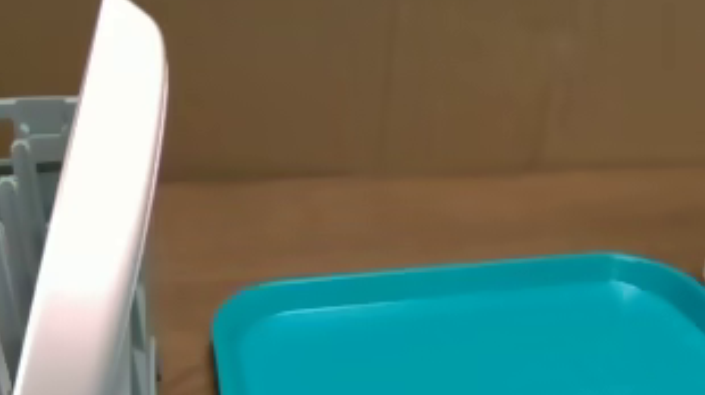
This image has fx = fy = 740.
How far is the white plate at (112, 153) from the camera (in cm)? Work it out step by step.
True span: about 2.2 cm
Edges: (44, 256), (135, 275)
Apparent span = sqrt((135 - 44)^2 + (275 - 256)^2) = 93 px
Distance from the camera = focal length * true span / apparent span = 740 * 2.2 / 93 = 17.5 cm
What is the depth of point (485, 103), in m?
0.621
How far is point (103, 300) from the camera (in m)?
0.177
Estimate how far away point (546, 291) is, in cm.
47.8
